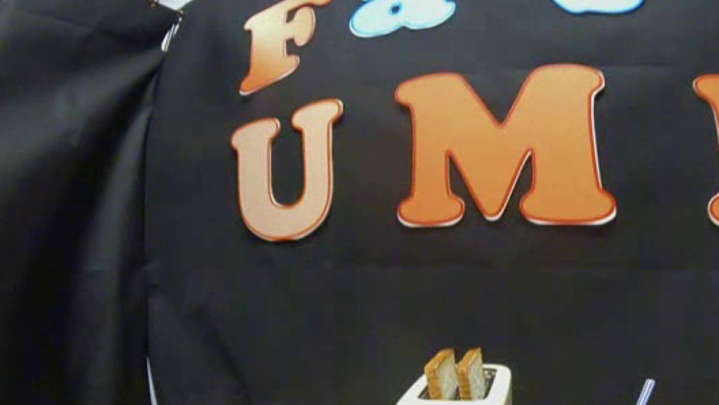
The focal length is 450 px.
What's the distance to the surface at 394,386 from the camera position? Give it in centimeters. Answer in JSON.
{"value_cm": 68.4}
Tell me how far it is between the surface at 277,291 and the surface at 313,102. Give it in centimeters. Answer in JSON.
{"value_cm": 43.4}
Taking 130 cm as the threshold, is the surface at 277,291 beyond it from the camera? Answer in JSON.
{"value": false}
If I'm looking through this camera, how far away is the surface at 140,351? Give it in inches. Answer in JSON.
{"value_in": 40.7}
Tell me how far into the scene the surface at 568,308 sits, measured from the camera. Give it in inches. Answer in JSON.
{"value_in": 22.2}
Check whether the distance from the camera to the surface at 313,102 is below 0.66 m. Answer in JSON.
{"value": false}
